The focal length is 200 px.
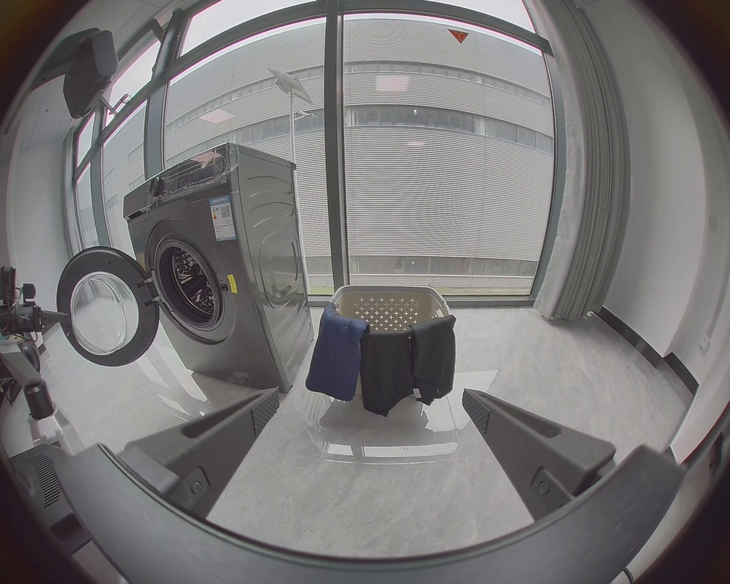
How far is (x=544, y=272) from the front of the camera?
3.863ft

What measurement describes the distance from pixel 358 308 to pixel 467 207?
3.024 ft

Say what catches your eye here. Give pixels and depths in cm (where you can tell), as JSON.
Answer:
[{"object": "beige laundry basket", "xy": [389, 309], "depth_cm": 79.3}, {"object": "grey curtain", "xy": [585, 189]}, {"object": "blue garment", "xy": [335, 354], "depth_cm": 55.1}, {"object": "grey front-loading washing machine", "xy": [220, 265], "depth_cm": 46.6}, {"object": "black garment", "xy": [407, 356], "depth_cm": 55.0}]

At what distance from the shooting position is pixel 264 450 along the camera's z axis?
0.484 m

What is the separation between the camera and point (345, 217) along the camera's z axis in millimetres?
1126

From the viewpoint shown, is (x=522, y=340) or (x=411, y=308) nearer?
(x=411, y=308)

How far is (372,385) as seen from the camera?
0.571 meters

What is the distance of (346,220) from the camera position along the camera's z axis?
3.747ft

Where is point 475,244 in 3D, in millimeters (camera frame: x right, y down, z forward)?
(719, -307, 1178)

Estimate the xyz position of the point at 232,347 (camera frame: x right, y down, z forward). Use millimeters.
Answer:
(-467, 197, 595)

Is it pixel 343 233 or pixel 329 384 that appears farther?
pixel 343 233

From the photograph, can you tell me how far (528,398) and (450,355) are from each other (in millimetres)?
500

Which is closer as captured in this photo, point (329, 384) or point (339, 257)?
point (329, 384)

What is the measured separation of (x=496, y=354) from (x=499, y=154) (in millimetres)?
1170

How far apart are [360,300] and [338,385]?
33.6cm

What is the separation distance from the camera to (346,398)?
0.606 metres

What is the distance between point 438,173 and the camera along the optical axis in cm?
100.5

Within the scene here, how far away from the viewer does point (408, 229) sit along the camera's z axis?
1.166 m
